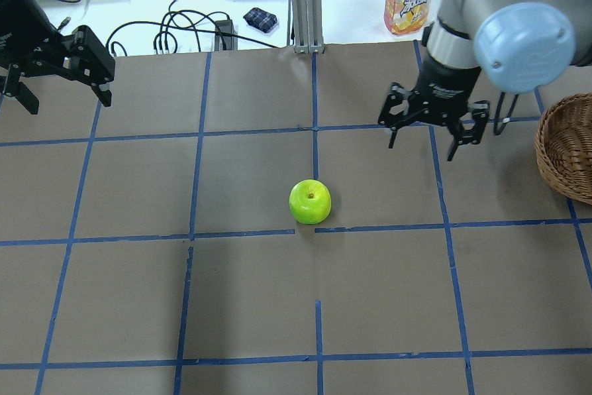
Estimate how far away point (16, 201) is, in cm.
94.9
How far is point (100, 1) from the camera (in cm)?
130.3
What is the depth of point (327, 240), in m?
0.87
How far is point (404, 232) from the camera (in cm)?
87.4
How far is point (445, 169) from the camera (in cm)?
92.8
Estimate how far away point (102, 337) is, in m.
0.82
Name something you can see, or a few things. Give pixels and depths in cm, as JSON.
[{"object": "dark blue pouch", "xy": [264, 21], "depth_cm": 121.0}, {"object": "orange juice bottle", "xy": [401, 17], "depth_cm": 115.2}, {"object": "black power adapter", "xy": [226, 34], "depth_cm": 117.9}, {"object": "aluminium frame post", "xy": [308, 35], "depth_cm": 102.3}]
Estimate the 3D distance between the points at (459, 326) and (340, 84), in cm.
58.0
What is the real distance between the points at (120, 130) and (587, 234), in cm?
96.4
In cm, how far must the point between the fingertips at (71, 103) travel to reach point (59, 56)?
9.4
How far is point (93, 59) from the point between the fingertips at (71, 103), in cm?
10.5
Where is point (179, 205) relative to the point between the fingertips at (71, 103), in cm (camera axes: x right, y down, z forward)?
3.6, 10.2, 35.0
